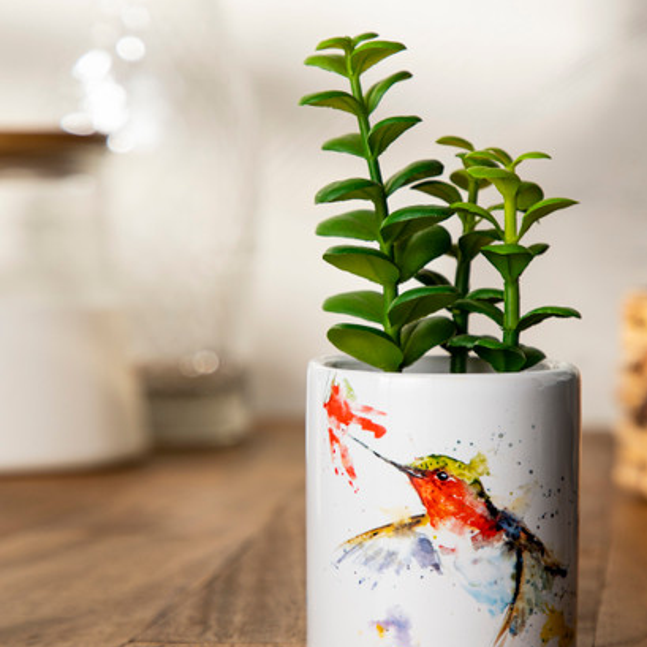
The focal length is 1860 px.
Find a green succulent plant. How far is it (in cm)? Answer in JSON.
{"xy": [424, 233], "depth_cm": 49.2}
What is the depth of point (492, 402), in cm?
47.4
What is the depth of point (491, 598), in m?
0.475
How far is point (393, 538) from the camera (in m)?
0.476
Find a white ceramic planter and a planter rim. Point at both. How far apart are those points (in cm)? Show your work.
White ceramic planter: at (440, 521), depth: about 47.3 cm
Planter rim: at (442, 374), depth: about 48.1 cm
Offset in the image plane: about 3.7 cm
Depth offset = 48.1 - 47.3 = 0.8 cm
Total distance = sqrt(offset in the image plane^2 + depth offset^2) = sqrt(3.7^2 + 0.8^2) = 3.8 cm
